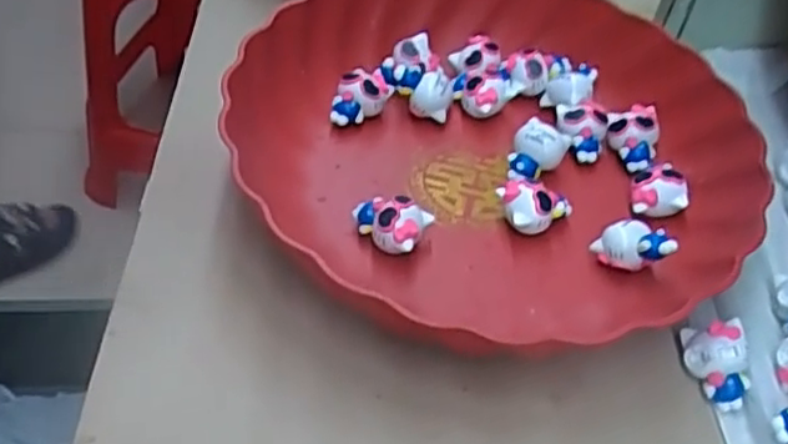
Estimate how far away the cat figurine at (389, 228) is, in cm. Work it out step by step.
Edges: (357, 205), (414, 248)
Real size ≈ 3.3 cm
Apparent size = √((414 − 357)² + (248 − 205)²) = 71 px
Focal length ≈ 830 px
Distance from the camera = focal length × real size / apparent size = 830 × 3.3 / 71 = 38.6 cm
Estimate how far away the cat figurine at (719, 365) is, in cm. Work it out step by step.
Edges: (720, 320), (721, 412)
Real size ≈ 3.8 cm
Apparent size = √((721 − 720)² + (412 − 320)²) = 92 px
Distance from the camera = focal length × real size / apparent size = 830 × 3.8 / 92 = 34.3 cm
